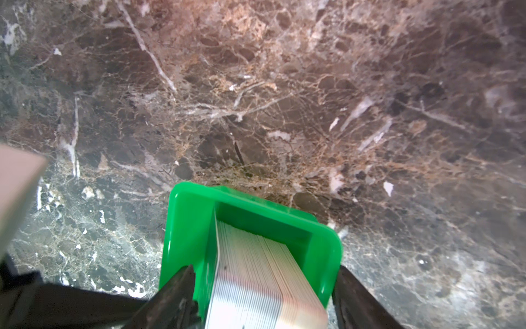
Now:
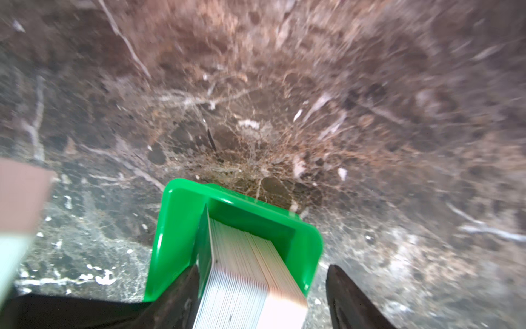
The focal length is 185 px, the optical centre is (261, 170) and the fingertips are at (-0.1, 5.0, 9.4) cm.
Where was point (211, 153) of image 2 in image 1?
[238, 168]
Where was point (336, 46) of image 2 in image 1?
[379, 42]
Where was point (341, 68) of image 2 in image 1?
[385, 68]
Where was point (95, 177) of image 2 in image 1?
[126, 192]
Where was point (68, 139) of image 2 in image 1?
[101, 156]
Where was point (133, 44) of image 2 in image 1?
[159, 59]
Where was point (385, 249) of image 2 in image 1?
[443, 276]
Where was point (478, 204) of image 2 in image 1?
out of view
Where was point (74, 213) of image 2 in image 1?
[107, 227]
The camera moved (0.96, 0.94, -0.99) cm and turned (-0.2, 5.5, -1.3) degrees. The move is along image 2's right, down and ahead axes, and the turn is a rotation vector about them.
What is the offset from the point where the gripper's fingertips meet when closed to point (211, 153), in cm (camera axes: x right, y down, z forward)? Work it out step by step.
Match in image 1: (238, 168)
Lens distortion: small, but non-square pixels can throw off triangulation
Depth by eye: about 14.4 cm
Right of the camera = (x - centre x) * depth / focal length = (211 - 261) * 14.4 / 185 = -3.9 cm
Down from the camera = (y - centre y) * depth / focal length = (153 - 170) * 14.4 / 185 = -1.3 cm
Offset = (right, down, depth) - fingertips = (-3.9, -1.3, 14.4) - (-0.1, 5.0, 9.4) = (-3.8, -6.3, 5.0) cm
Would the fingertips close on that exact spot? no
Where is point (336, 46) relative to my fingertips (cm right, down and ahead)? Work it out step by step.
Match in image 1: (379, 42)
Lens distortion: small
Without the rotation = (379, 42) rotated by (0.2, -5.5, 1.3) degrees = (358, 50)
Shift in x = 358 - 336 = 22 px
Pixels from centre = 358 - 261 = 97 px
Depth = (focal length * move right - pixels from centre * move ahead) / shift = (185 * 0.96 - 97 * (-0.99)) / 22 = (177.6 - (-96.03)) / 22 = 273.63 / 22 = 12.4 cm
Right of the camera: about 5.1 cm
Down from the camera: about -7.8 cm
Offset = (right, down, depth) - fingertips = (5.1, -7.8, 12.4) - (-0.1, 5.0, 9.4) = (5.2, -12.8, 3.0) cm
Would the fingertips close on that exact spot? no
